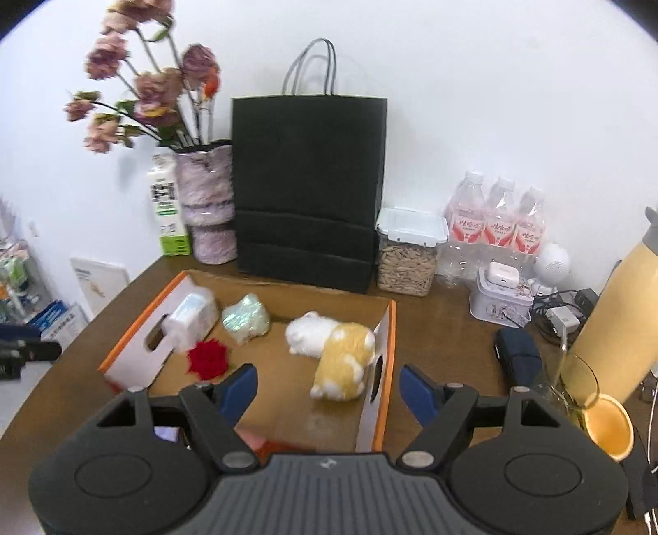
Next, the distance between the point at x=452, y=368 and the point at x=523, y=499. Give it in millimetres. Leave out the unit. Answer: 393
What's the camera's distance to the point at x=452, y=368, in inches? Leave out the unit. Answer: 15.8
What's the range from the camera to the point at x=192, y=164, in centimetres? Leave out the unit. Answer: 46.7
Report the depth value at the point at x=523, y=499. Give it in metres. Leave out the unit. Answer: 0.038
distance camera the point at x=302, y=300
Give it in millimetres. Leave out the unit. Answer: 440
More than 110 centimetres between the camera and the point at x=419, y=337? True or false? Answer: False.
